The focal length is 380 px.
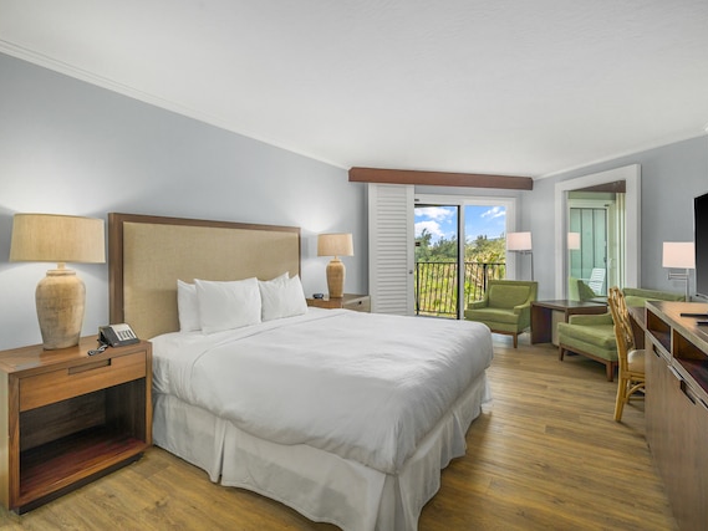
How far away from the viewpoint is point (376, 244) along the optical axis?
5445 millimetres

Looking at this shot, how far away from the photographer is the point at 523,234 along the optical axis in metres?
5.72

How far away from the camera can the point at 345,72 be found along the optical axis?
8.48 feet

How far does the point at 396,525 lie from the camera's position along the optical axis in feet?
5.20

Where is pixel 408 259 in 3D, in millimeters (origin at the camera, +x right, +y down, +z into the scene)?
(815, -95, 5592)

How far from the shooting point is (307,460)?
176cm

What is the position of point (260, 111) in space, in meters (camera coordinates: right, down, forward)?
(-0.82, -1.36, 3.32)

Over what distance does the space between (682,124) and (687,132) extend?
0.99ft

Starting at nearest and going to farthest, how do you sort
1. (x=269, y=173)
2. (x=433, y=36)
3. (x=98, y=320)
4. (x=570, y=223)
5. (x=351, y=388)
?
(x=351, y=388), (x=433, y=36), (x=98, y=320), (x=269, y=173), (x=570, y=223)

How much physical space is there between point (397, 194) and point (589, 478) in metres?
4.17

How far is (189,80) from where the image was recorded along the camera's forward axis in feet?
8.90

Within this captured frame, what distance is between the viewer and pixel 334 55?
236 cm

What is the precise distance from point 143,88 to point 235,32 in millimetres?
1168

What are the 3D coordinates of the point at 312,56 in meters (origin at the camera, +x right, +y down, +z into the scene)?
(-0.26, -1.32, 2.37)

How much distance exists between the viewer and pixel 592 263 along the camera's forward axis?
5.45 metres

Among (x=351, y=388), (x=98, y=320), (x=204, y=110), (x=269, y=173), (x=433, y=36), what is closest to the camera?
(x=351, y=388)

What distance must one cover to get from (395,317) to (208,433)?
5.62 feet

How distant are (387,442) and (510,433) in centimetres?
152

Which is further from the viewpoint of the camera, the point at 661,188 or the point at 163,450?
the point at 661,188

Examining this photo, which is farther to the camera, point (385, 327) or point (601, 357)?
point (601, 357)

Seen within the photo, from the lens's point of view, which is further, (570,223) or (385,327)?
(570,223)

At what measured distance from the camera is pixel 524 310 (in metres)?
4.99

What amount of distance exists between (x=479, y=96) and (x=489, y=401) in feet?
7.94
